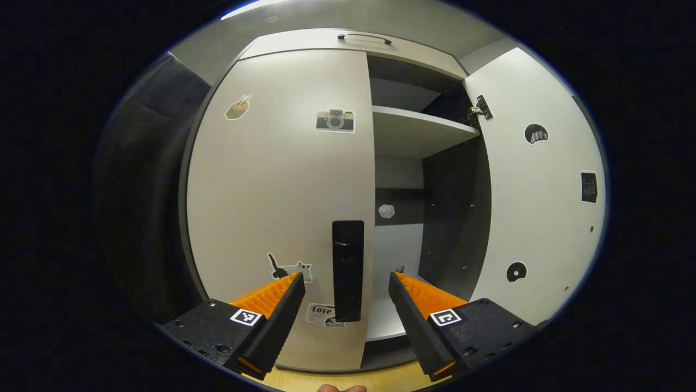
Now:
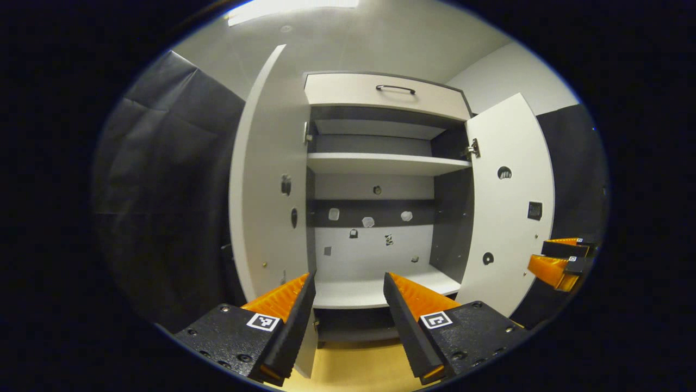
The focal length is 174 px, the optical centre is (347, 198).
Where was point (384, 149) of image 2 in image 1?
hidden
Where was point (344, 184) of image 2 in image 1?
hidden
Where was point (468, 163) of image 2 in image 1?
[476, 130]
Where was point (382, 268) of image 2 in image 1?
hidden
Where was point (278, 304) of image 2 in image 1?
on the gripper
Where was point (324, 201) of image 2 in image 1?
hidden
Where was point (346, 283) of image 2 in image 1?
hidden
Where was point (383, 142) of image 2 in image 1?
hidden
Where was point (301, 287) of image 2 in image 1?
on the gripper
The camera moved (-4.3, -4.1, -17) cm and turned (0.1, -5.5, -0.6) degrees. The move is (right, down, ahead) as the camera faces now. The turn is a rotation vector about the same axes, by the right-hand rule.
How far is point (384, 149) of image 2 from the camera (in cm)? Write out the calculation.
Match in image 1: hidden, so can't triangulate
Depth ~ 64.4 cm
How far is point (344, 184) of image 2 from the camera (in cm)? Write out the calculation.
Match in image 1: hidden, so can't triangulate
Depth ~ 61.7 cm
